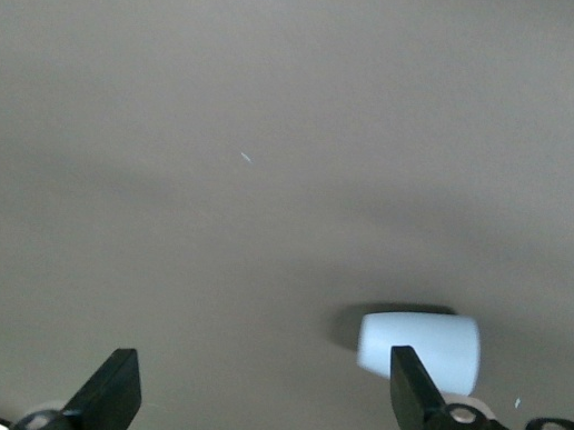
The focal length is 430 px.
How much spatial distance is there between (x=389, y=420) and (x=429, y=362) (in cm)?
15.1

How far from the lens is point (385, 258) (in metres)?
0.438

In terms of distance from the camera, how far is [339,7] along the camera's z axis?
36.8 cm

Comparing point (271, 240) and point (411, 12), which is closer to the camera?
point (411, 12)

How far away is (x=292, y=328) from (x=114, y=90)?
30.8cm

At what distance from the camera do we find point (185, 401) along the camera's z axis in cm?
53.4

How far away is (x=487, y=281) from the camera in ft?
1.412

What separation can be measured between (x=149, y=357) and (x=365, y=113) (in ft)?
1.234

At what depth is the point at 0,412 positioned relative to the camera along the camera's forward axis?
0.585m

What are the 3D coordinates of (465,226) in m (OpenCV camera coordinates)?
(0.174, 0.011, 0.415)

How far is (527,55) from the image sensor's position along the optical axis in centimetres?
36.0

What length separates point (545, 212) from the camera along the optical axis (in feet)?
1.314

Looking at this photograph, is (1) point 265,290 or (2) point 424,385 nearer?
(2) point 424,385

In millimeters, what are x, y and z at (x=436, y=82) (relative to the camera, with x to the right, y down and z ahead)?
(132, -117, 377)

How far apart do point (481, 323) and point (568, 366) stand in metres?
0.106

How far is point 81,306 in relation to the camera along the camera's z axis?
0.508 metres

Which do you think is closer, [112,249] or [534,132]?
[534,132]

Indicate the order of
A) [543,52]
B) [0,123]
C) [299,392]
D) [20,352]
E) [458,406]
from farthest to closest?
1. [20,352]
2. [299,392]
3. [0,123]
4. [543,52]
5. [458,406]

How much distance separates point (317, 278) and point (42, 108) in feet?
1.081

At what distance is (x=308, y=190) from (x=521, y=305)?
24.7 centimetres

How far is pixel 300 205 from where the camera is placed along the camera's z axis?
0.431 meters

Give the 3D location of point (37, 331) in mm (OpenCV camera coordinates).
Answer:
(-307, 143, 531)

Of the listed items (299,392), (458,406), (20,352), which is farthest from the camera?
(20,352)
